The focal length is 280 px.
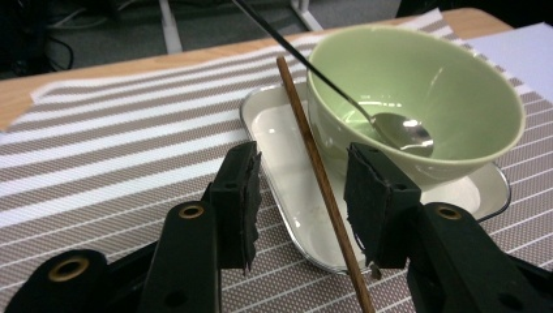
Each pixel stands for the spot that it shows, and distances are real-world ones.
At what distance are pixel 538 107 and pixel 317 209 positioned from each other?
0.803ft

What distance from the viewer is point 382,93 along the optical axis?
0.218 metres

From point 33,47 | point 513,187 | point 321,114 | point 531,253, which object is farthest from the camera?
point 33,47

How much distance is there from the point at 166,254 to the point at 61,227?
0.151 m

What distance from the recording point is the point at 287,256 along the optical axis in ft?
0.533

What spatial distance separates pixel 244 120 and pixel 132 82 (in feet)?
0.435

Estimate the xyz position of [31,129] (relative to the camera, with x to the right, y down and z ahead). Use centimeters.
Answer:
(-18.4, -2.1, 21.1)

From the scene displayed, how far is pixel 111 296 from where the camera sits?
0.062 m

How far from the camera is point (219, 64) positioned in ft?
0.933

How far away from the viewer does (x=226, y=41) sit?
4.702ft

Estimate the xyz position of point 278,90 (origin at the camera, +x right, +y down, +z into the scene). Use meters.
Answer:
(0.001, -0.054, 0.231)

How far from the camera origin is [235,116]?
0.231 m

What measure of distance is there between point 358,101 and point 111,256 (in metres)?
0.194

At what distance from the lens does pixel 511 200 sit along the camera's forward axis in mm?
196

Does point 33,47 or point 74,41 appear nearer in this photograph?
point 33,47

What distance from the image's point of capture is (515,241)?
6.93 inches

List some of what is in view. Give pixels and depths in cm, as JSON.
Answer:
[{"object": "metal spoon", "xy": [397, 131], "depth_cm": 20.3}, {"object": "green bowl", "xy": [423, 98], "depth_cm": 20.9}, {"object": "white dish", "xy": [287, 171], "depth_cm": 19.7}, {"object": "brown chopstick", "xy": [313, 149], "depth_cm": 18.0}]

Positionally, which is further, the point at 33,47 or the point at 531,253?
the point at 33,47
